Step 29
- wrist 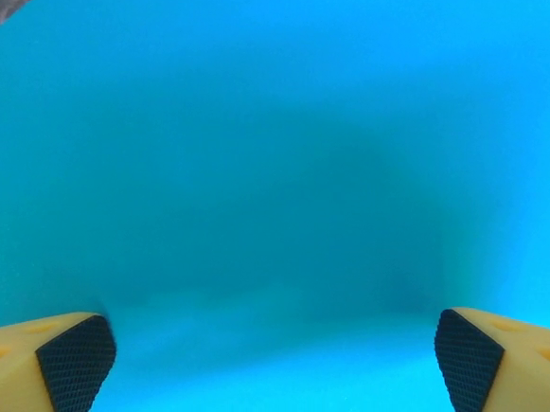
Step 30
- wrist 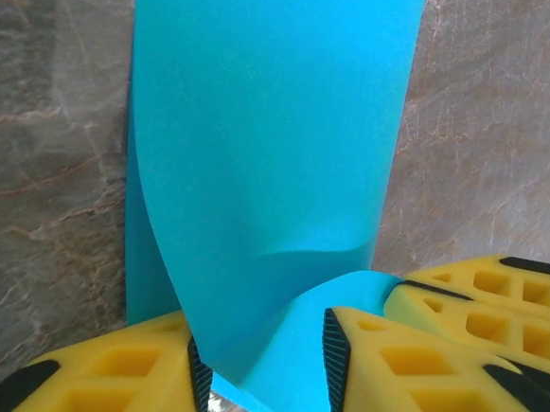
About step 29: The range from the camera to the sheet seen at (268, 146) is 8.1 cm.
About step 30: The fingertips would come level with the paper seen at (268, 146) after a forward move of 2.5 cm.
